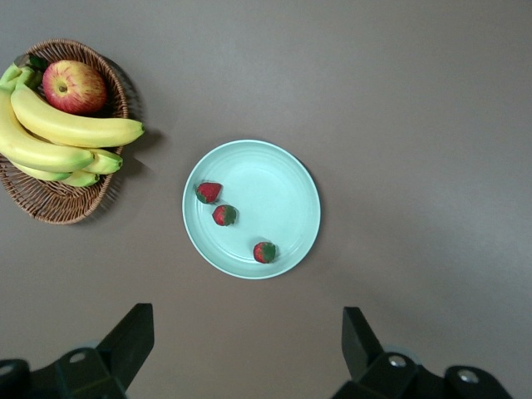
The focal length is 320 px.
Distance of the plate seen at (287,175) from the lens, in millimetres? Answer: Maybe 455 mm.
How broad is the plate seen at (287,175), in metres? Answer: It's about 0.199 m across.
